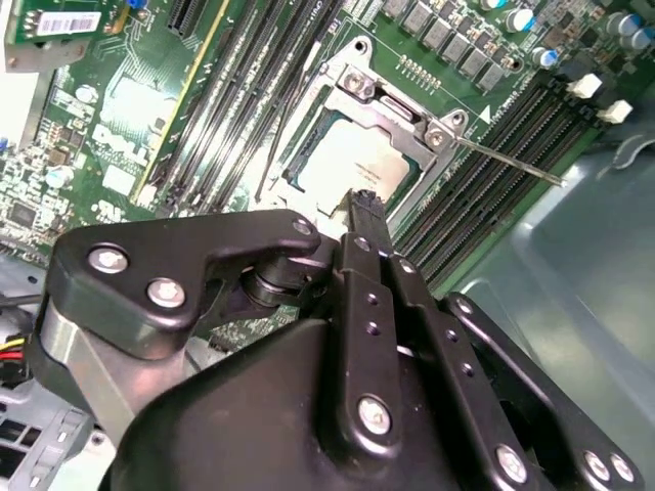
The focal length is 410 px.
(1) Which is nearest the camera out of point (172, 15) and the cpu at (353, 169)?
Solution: point (172, 15)
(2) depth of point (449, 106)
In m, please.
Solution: 0.186
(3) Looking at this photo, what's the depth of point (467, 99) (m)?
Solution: 0.184
